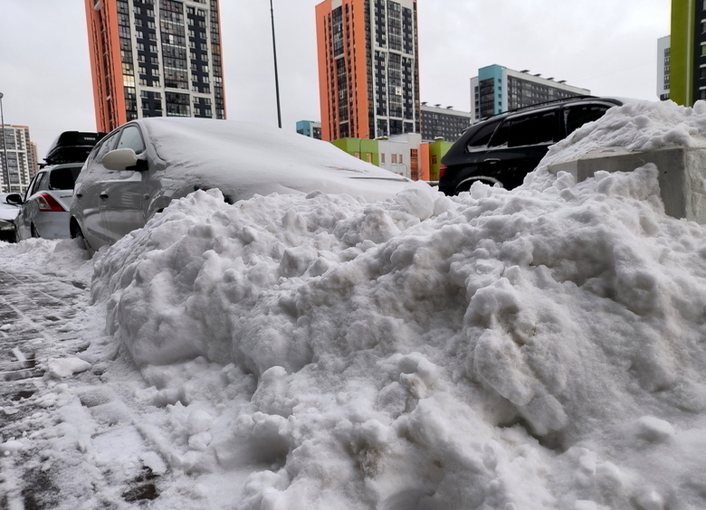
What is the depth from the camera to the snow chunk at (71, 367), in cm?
271.3
